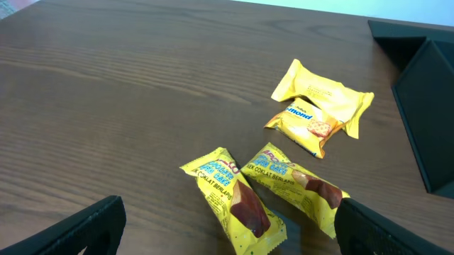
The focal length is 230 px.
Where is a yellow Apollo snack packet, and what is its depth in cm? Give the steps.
Location: (344, 102)
Edges: (282, 79), (361, 114)
Apparent size = sqrt((361 - 282)^2 + (114 - 79)^2) = 86 px
Actual size ≈ 10.9 cm
Depth = focal length * actual size / apparent size = 230 * 10.9 / 86 = 29.2 cm
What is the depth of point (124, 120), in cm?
28.8
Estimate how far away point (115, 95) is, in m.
0.319
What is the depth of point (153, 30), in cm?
44.2
